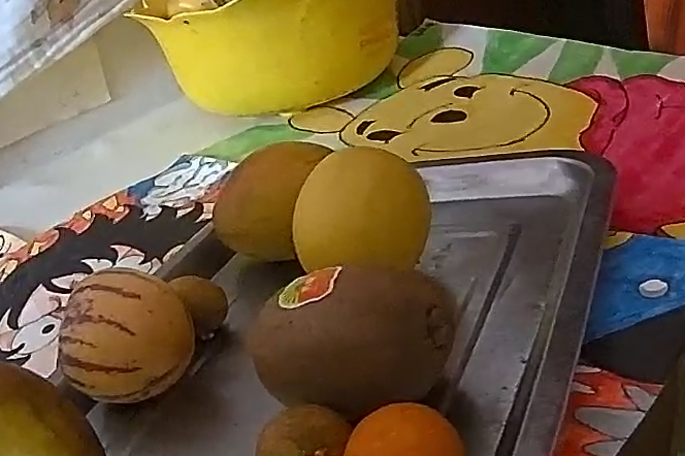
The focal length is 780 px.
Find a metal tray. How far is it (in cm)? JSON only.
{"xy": [522, 271], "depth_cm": 29.7}
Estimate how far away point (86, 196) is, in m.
0.51
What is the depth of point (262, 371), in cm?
24.5
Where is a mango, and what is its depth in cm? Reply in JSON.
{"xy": [6, 438], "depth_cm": 22.6}
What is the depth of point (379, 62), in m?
0.53
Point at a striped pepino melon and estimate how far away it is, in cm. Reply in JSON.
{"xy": [123, 335], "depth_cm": 27.2}
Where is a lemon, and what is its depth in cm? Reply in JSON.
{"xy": [360, 209], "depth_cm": 28.8}
